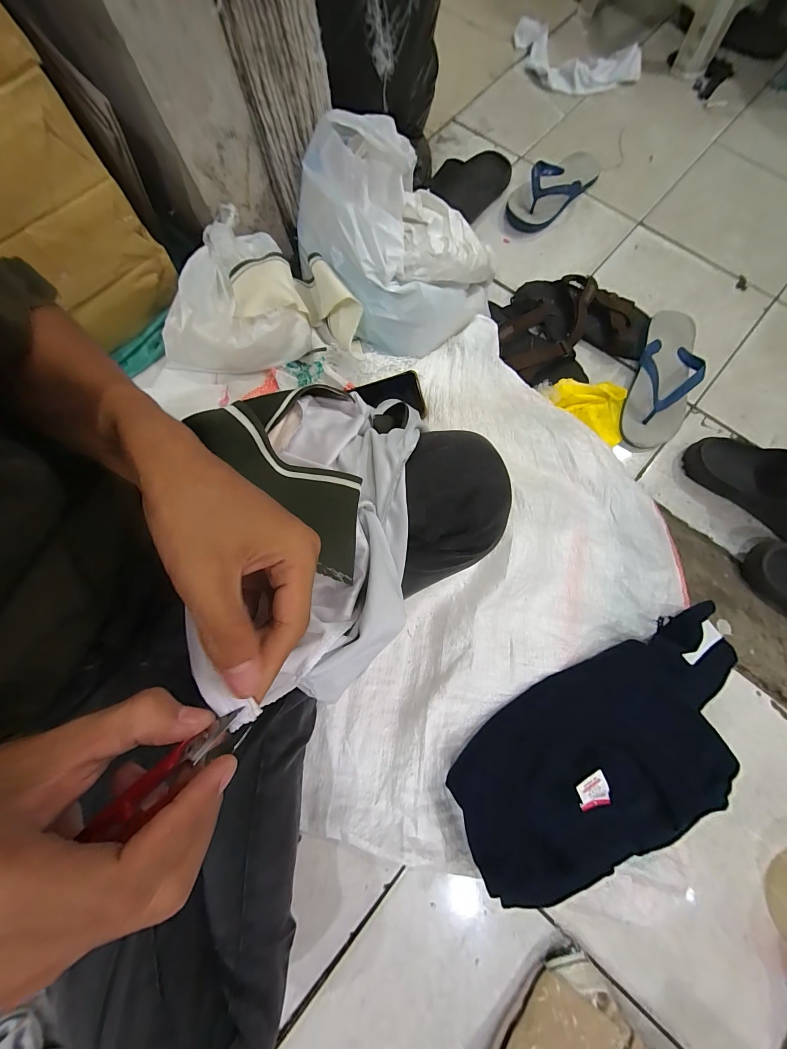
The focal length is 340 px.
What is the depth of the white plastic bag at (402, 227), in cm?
50.7
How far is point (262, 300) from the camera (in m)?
0.469
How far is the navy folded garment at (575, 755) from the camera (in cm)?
37.9
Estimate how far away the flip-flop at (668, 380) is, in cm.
59.6
